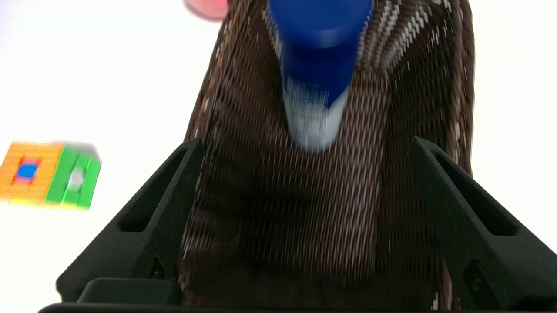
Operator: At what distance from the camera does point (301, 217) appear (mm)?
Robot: The camera is separated from point (301, 217) by 289 mm.
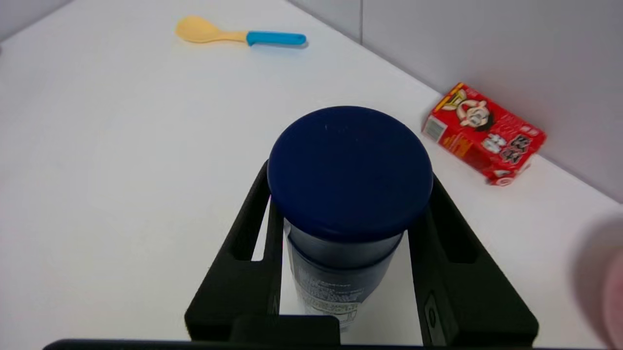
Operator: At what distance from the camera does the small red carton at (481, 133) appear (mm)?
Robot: The camera is separated from the small red carton at (481, 133) by 282 mm.
